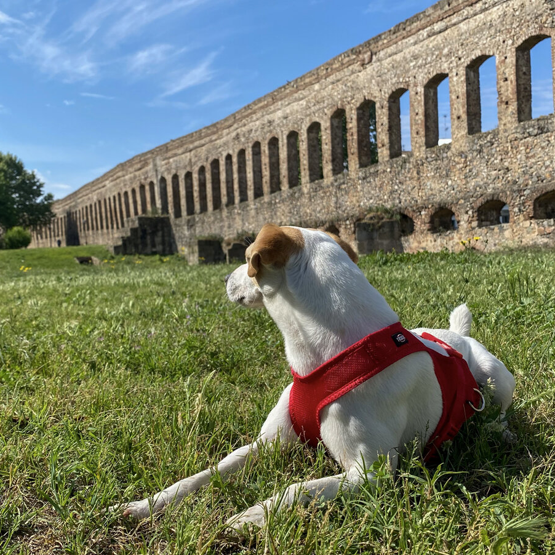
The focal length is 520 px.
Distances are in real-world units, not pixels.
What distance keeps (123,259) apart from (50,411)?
69.9ft

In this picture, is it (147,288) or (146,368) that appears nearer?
(146,368)

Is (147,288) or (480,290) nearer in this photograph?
(480,290)

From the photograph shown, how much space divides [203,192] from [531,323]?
92.0 feet

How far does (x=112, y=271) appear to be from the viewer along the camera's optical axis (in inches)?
614

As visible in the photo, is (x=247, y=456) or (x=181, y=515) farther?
(x=247, y=456)

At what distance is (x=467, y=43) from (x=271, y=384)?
52.3 ft

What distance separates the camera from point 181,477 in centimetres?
208

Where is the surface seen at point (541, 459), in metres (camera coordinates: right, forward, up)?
(1.06, 2.08, -0.73)

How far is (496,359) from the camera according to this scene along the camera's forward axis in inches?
103

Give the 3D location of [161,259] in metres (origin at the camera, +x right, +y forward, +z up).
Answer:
(-5.06, 22.98, 0.79)

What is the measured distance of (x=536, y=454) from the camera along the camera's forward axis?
7.07 feet

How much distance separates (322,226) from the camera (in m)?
21.9

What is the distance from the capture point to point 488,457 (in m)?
2.12

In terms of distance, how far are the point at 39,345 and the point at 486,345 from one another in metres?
3.31

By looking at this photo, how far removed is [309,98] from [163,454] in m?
21.7

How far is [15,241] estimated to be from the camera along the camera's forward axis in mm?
35522

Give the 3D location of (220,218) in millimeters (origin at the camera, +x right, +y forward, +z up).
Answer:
(-3067, 28367, 3206)

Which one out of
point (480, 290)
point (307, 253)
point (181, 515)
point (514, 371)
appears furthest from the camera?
point (480, 290)

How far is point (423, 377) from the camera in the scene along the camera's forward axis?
2015 millimetres

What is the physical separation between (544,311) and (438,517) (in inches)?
119

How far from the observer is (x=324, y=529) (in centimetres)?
161

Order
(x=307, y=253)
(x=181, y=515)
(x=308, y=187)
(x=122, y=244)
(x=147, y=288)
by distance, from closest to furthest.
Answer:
(x=181, y=515) < (x=307, y=253) < (x=147, y=288) < (x=308, y=187) < (x=122, y=244)
